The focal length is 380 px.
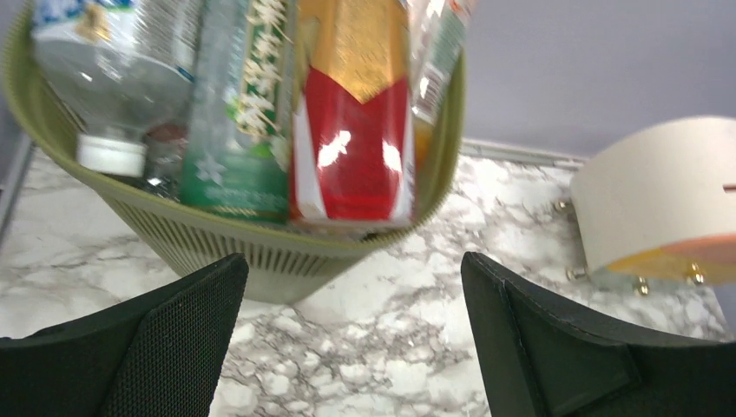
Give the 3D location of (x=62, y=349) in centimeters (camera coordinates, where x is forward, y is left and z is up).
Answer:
(6.0, 5.0, -2.2)

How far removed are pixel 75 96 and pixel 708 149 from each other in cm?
62.8

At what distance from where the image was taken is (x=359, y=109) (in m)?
0.177

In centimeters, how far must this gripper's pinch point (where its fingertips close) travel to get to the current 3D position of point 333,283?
35.3

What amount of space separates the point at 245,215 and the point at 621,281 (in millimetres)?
589

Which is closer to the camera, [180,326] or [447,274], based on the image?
[180,326]

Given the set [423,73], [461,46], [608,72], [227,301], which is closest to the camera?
[227,301]

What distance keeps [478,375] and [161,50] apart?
1.650 feet

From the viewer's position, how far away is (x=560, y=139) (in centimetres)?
69.7

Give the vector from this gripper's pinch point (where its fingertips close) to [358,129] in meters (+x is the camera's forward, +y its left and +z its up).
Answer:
(0.026, -0.001, 0.057)

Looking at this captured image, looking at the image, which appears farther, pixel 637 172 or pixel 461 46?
pixel 637 172

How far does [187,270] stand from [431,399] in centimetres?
33.5

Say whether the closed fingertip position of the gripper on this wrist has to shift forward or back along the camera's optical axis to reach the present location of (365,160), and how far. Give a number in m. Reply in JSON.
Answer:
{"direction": "forward", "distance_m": 0.026}

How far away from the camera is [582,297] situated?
611 millimetres

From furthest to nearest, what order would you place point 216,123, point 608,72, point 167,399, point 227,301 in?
point 608,72, point 216,123, point 227,301, point 167,399

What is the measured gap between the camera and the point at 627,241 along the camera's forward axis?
487mm

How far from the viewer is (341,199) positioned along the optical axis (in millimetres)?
171

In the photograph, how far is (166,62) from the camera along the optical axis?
7.87 inches

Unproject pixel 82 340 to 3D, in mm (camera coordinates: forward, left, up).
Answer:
(66, 51, -23)

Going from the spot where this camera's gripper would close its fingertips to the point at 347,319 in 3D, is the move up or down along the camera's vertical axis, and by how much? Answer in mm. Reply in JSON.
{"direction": "down", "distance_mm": 117}

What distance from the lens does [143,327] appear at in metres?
0.081

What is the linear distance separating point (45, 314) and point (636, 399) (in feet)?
1.660

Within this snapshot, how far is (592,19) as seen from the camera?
0.449 metres

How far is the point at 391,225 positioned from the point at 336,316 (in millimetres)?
324

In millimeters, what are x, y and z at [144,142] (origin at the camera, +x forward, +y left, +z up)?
(220, 134, 42)

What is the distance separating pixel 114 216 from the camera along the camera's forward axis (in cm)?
44.2

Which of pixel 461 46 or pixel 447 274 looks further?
pixel 447 274
